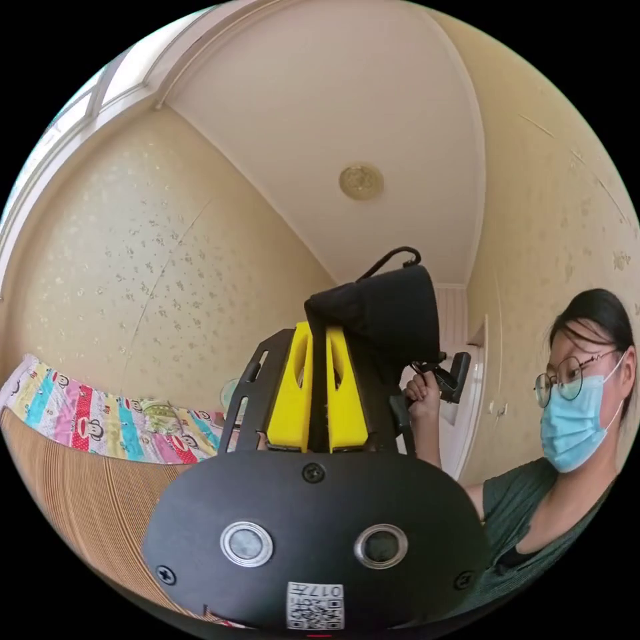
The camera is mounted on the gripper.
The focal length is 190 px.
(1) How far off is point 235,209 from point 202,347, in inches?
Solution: The Euclidean distance from point 202,347 to point 235,209 measures 61.5 inches.
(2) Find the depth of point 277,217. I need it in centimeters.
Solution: The camera sees point 277,217 at a depth of 233.8 centimeters.
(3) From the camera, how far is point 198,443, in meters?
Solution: The camera is separated from point 198,443 by 1.016 meters.
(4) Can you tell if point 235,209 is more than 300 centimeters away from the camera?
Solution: No.
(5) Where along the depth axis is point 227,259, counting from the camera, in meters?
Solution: The camera is separated from point 227,259 by 1.796 meters.
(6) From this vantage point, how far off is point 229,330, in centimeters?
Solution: The distance from the camera to point 229,330 is 186.8 centimeters.
